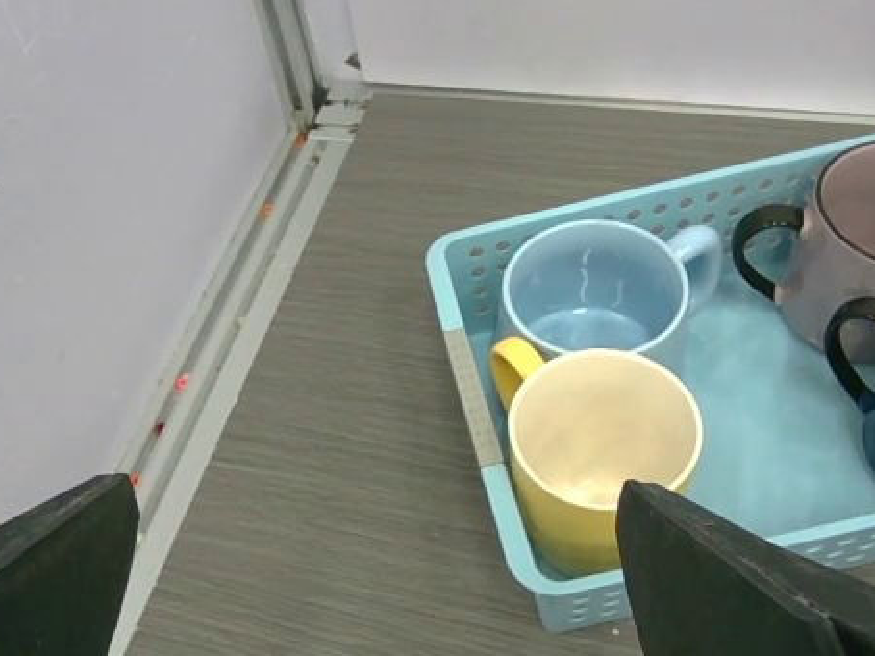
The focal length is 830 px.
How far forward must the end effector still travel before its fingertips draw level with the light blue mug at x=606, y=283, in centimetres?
I'd say 25.2 cm.
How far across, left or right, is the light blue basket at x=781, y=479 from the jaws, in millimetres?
Probably 209 mm to the right.
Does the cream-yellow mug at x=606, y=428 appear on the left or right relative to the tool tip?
The cream-yellow mug at x=606, y=428? right.
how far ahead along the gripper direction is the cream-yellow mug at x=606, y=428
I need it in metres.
Approx. 0.146 m.
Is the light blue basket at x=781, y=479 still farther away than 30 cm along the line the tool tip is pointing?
No
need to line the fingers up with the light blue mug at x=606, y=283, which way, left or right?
I'm going with right.
